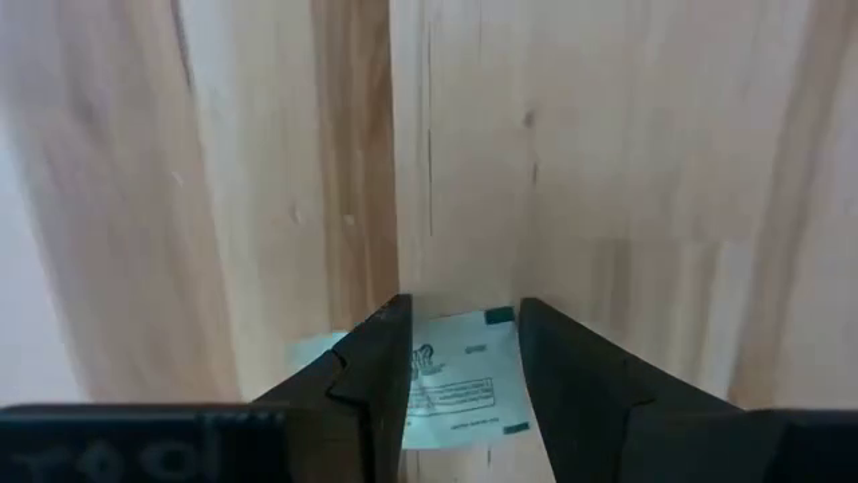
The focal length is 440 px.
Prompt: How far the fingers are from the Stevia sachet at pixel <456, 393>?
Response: 0.03 m.

